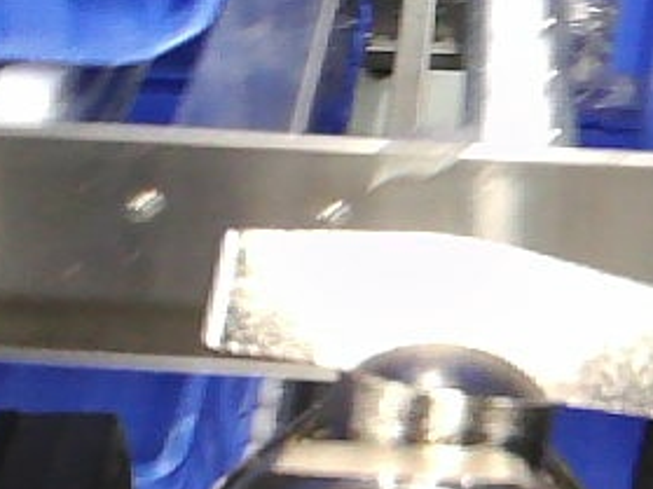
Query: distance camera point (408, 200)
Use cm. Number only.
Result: 32
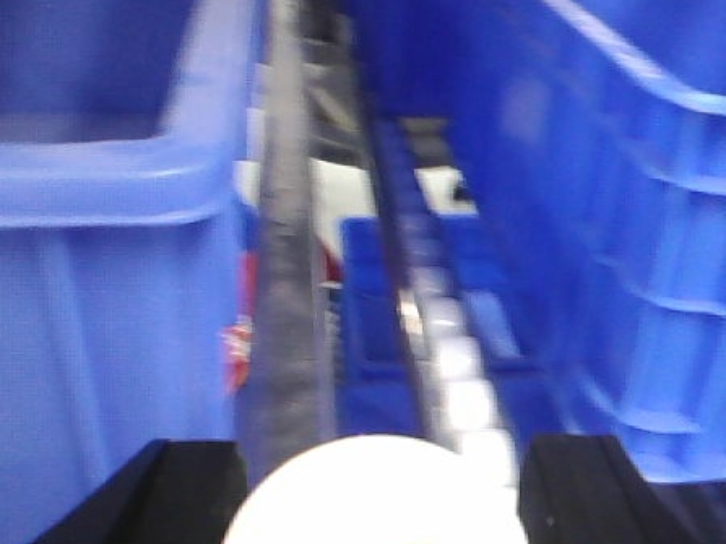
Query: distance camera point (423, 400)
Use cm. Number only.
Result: 39
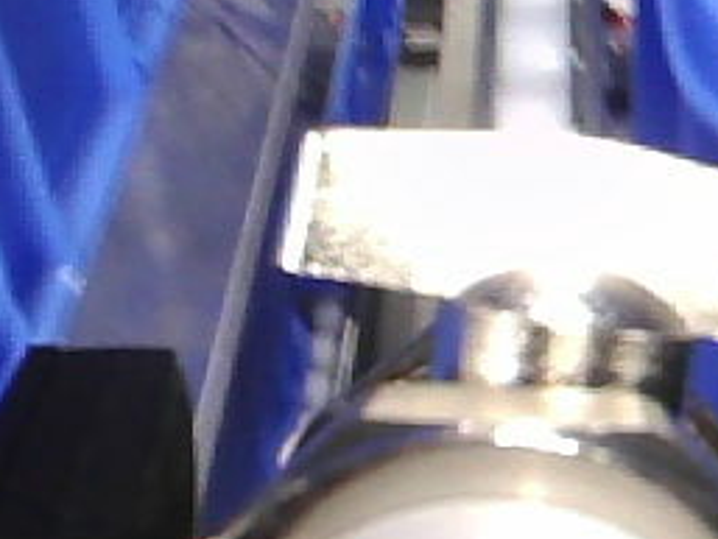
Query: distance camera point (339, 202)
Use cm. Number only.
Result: 11
